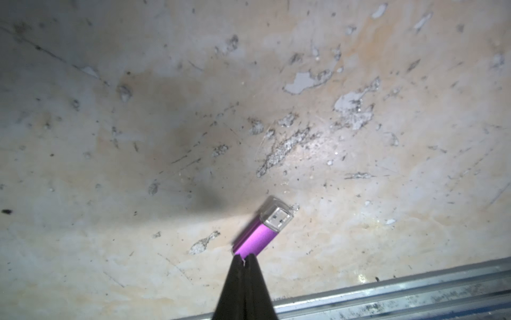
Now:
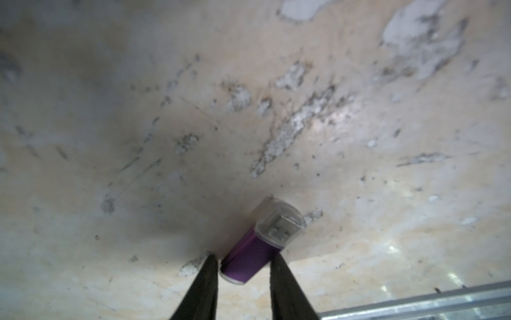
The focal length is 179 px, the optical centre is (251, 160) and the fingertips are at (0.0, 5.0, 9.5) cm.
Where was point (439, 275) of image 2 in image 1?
[376, 265]
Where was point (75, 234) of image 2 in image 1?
[119, 209]
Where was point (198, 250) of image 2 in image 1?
[210, 230]
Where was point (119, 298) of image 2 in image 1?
[132, 273]
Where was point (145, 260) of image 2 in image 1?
[166, 236]
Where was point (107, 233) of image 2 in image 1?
[144, 210]
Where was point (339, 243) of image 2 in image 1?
[309, 232]
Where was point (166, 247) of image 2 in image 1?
[186, 226]
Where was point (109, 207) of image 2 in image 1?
[153, 189]
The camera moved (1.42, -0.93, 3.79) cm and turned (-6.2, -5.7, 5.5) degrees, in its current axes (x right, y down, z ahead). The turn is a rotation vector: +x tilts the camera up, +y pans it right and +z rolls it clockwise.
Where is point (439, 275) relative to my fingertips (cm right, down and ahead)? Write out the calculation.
Same point in image 1: (376, 265)
Lens distortion: small
With the camera's turn undone = (376, 265) rotated by (6.2, 5.7, -5.5) degrees = (406, 234)
Disparity in y = 234 − 275 = -41 px
Pixels from centre = 234 − 160 = 74 px
Depth = (focal length × move down − pixels from centre × move ahead) / disparity = (179 × (-0.93) − 74 × 3.79) / (-41) = (-166.47 − 280.46) / (-41) = -446.93 / (-41) = 10.9 cm
Right of the camera ≈ 11.5 cm
Down from the camera ≈ 6.6 cm
From the fingertips = (right, down, depth) − fingertips = (11.5, 6.6, 10.9) − (0.0, 5.0, 9.5) = (11.5, 1.6, 1.4) cm
Between the fingers? no
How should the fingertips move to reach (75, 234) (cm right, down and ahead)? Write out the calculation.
Same point in image 1: (119, 209)
Lens distortion: small
With the camera's turn undone = (119, 209) rotated by (6.2, 5.7, -5.5) degrees = (151, 197)
Disparity in x = 151 − 75 = 76 px
Pixels from centre = 151 − 251 = -100 px
Depth = (focal length × move right − pixels from centre × move ahead) / disparity = (179 × 1.42 − (-100) × 3.79) / 76 = (254.18 − (-379)) / 76 = 633.18 / 76 = 8.3 cm
Right of the camera = (x − centre x) × depth / focal length = (75 − 251) × 8.3 / 179 = -8.2 cm
Down from the camera = (y − centre y) × depth / focal length = (234 − 160) × 8.3 / 179 = 3.4 cm
From the fingertips = (right, down, depth) − fingertips = (-8.2, 3.4, 8.3) − (0.0, 5.0, 9.5) = (-8.2, -1.6, -1.2) cm
Between the fingers? no
